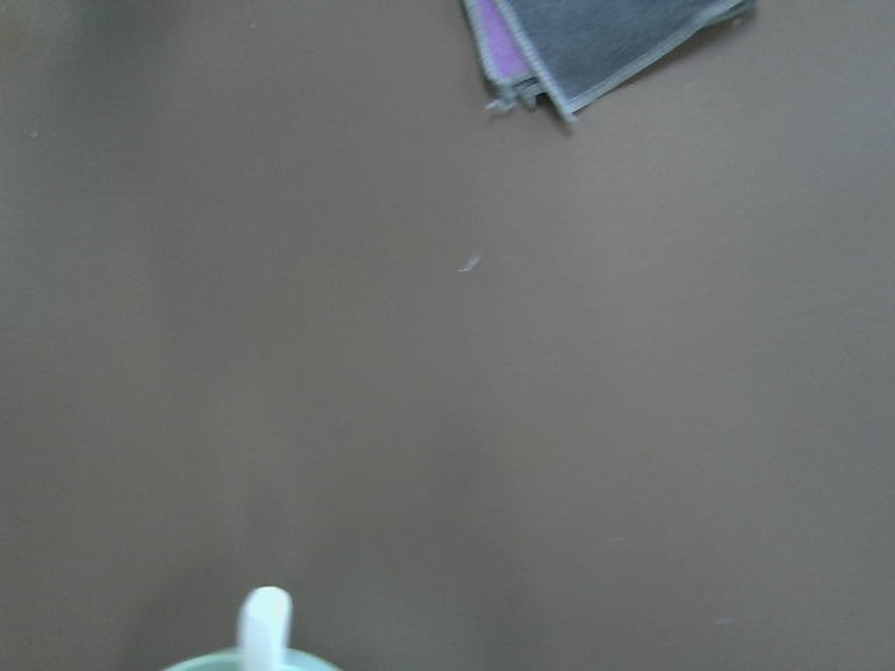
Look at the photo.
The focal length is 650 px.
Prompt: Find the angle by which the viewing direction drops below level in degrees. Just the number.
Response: 78

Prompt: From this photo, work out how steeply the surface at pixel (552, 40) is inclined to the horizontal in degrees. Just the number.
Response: 2

